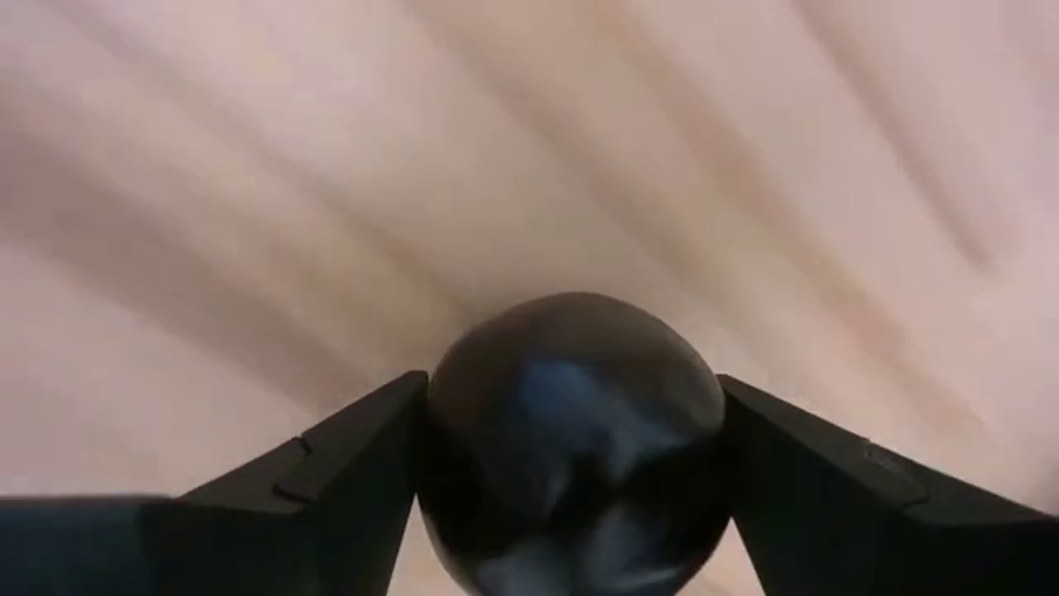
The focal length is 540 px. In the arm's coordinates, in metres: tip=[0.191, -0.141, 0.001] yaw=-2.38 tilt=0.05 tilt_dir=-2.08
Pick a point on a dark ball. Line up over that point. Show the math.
Dark ball: at (570, 439)
Going straight down, the gripper lands at: (577, 393)
Error right in the picture ≈ -0.005 m
Error up in the picture ≈ 0.008 m, after correcting for the viewing angle (in raw pixels, the point is below the landing spot)
Picture right, in the arm's axes = (cos(yaw), sin(yaw)) = (cos(-2.38), sin(-2.38)) = (-0.724, -0.690)
Picture up, in the arm's axes = (-sin(yaw), cos(yaw)) = (0.690, -0.724)
Move = error right · picture right + error up · picture up = -0.005 · (-0.724, -0.690) + 0.008 · (0.690, -0.724) = (0.009, -0.002) m
Target = tip + move = (0.191, -0.141) + (0.009, -0.002) = (0.200, -0.143) m
Distance to move = √(0.009² + (-0.002)²) = 0.009 m
Already lined up (within 0.02 m)? 0.009 < 0.02, so yes
